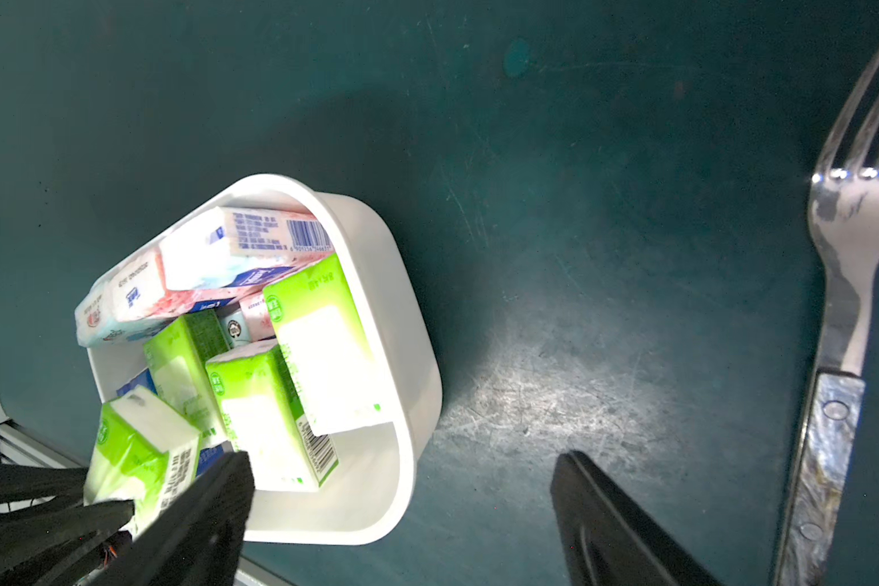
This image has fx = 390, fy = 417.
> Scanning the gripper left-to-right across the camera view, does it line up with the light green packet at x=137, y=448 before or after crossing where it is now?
before
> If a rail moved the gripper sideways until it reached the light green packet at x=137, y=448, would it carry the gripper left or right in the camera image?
left
